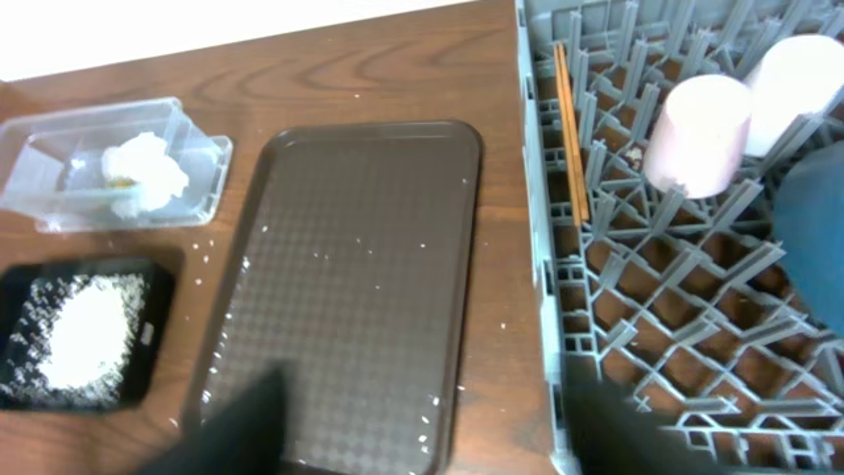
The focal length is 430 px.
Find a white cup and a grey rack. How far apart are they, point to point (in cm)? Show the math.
White cup: at (693, 153), depth ≈ 33.4 cm
Grey rack: at (666, 298), depth ≈ 39.1 cm
Gap across the image ≈ 12.3 cm
Depth gap = 39.1 - 33.4 = 5.7 cm
Straight-line distance = √(gap across the image² + depth gap²) = √(12.3² + 5.7²) = 13.6 cm
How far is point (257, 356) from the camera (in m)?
0.480
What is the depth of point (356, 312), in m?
0.470
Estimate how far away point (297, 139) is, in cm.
58.7
